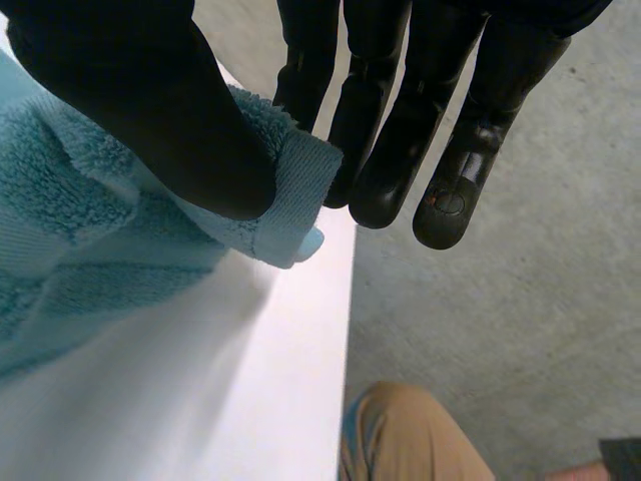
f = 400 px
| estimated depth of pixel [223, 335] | 0.284 meters |
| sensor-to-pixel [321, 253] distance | 0.476 meters |
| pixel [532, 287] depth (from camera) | 0.745 meters |
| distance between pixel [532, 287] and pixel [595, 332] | 0.175 meters |
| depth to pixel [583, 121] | 0.596 meters |
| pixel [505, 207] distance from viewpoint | 0.676 meters |
